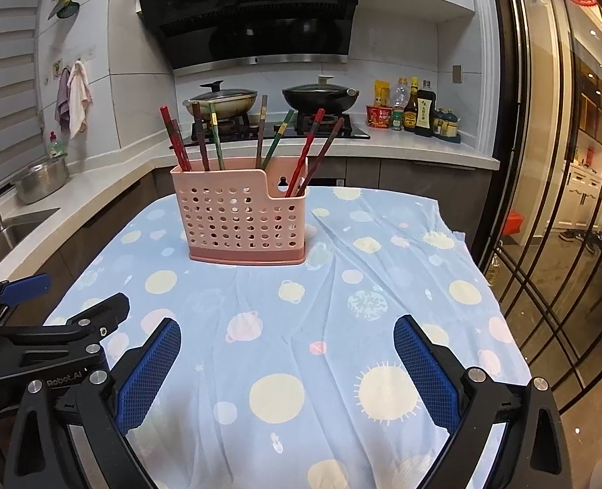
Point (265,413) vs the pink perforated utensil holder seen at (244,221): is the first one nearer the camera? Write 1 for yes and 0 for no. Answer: 1
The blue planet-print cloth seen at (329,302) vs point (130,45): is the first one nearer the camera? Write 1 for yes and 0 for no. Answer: 1
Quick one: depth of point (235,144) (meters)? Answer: About 0.834 meters.
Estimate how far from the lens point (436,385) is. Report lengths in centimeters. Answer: About 7.3 centimeters.
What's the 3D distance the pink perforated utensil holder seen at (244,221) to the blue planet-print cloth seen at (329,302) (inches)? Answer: About 6.1 inches.
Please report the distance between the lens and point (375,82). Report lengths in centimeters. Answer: About 114.7 centimeters.
